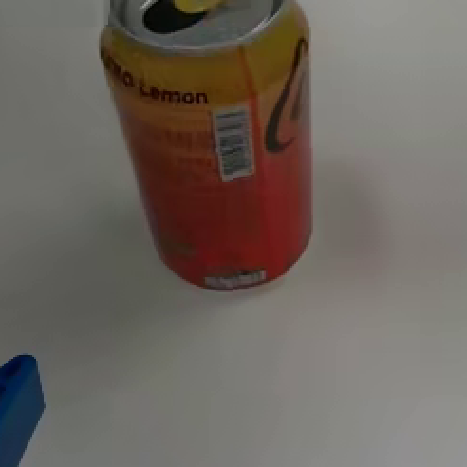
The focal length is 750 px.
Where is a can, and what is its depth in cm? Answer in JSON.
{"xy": [209, 74], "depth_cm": 21.2}
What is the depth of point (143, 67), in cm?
21.4
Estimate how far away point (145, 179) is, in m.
0.254
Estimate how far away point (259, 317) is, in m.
0.285
